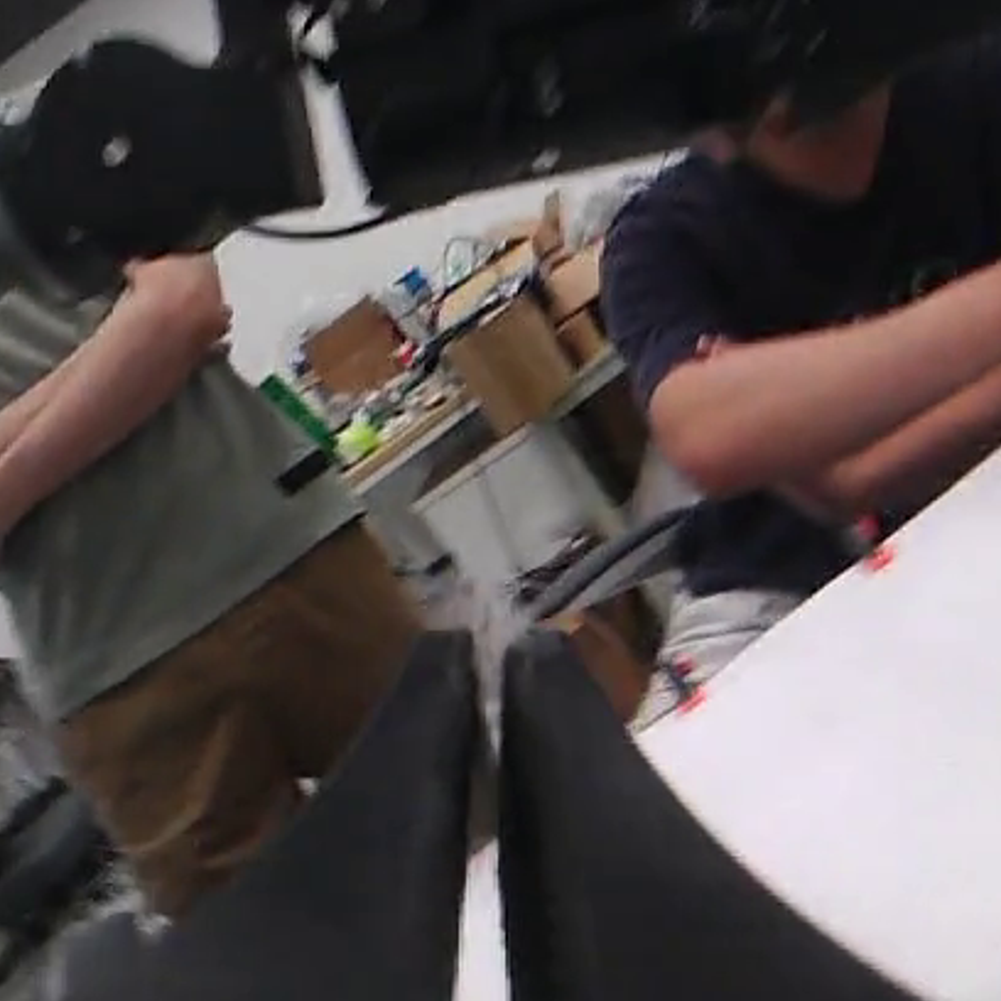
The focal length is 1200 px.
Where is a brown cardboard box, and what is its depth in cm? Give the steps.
Position in the image: (511, 364)
Edge pixels: (484, 321), (546, 412)
Span in pixels = √((546 - 484)² + (412 - 321)²) = 110 px
Real span ≈ 18.1 cm
Distance from the camera = focal length × real span / span in pixels = 1200 × 18.1 / 110 = 197.5 cm
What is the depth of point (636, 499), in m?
2.159
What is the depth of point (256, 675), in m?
0.954
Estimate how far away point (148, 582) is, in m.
0.929
